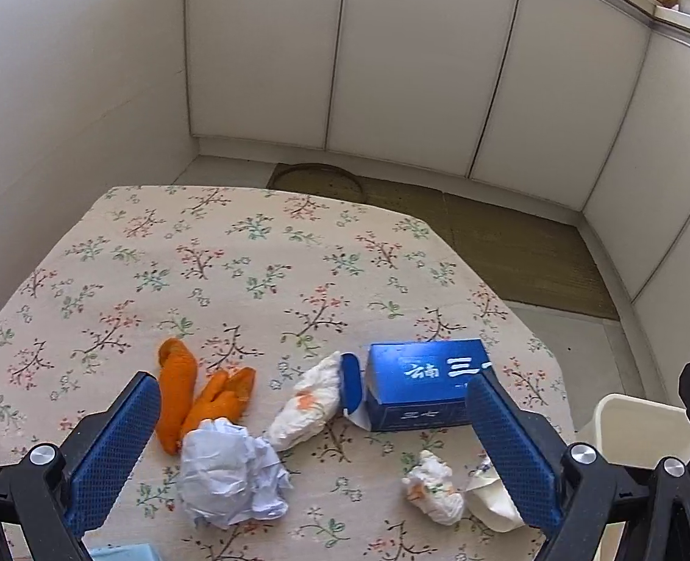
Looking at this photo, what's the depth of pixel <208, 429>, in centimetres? 20.1 centimetres
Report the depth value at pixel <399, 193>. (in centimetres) 101.0 centimetres
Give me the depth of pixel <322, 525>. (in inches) 8.7 inches
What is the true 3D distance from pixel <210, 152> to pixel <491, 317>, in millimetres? 945 millimetres
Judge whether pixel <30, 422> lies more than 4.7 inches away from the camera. yes
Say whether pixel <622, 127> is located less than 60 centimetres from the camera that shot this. no
